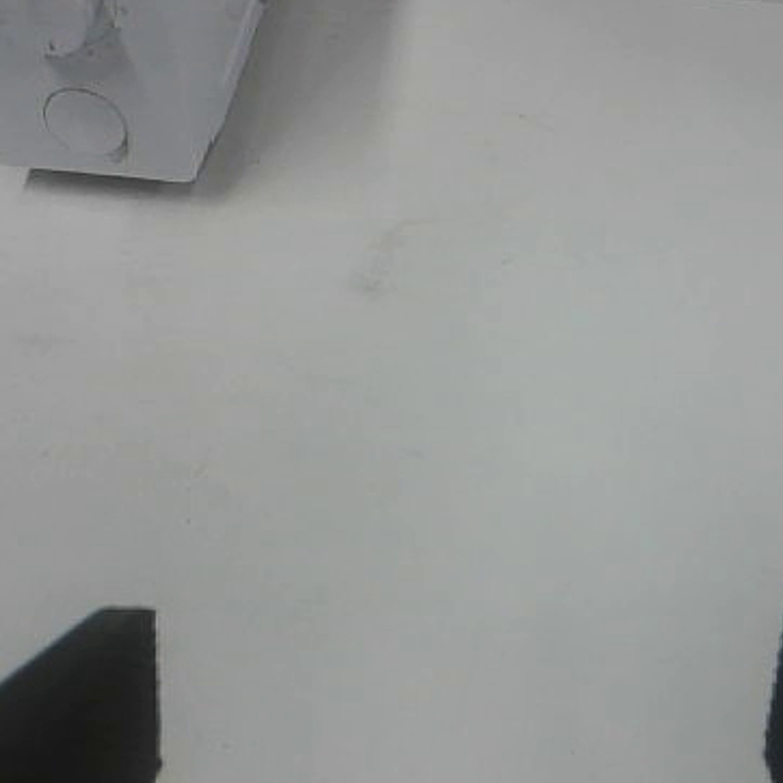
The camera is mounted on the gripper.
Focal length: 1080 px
[request] Determine if the end effector, advanced 73 centimeters along its pointing direction, would still be short of the knob at (46, 3).
[reply] no
[request] What's the along-axis gap between the gripper tips and the round button at (85, 124) (centimetres)?
[reply] around 40.4 centimeters
[request] To center the knob at (46, 3) on the gripper's axis, what sideways and vertical motion is required (centimetres)?
[reply] left: 15.8 centimeters, up: 6.6 centimeters
[request] How far do I shift left or right to line up with the round button at (85, 124) (centimetres)?
[reply] left: 16.4 centimeters
[request] How far is the round button at (85, 124) from the tool's pointing line, up or down, in the wrist camera image (centimetres)?
[reply] up: 1.4 centimeters
